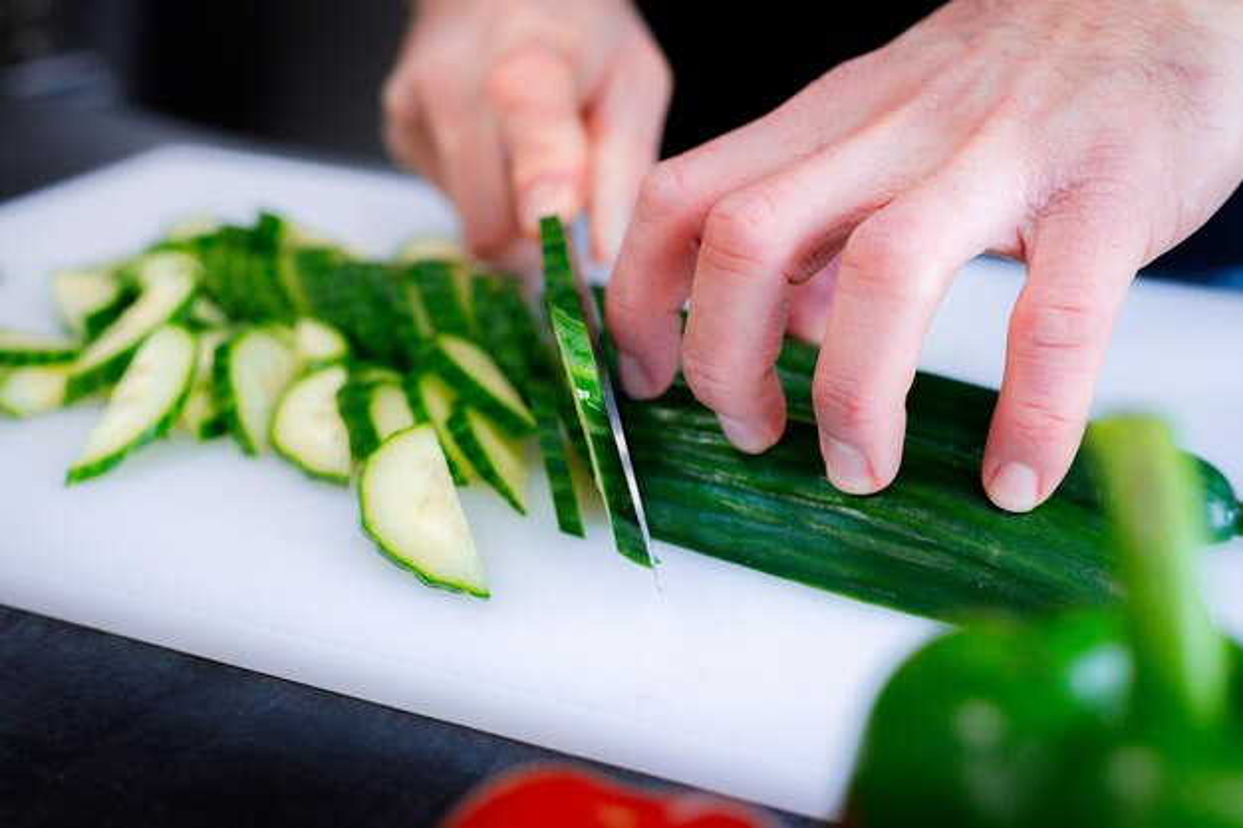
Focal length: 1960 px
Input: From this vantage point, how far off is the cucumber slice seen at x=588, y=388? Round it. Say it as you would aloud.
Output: Thirty centimetres
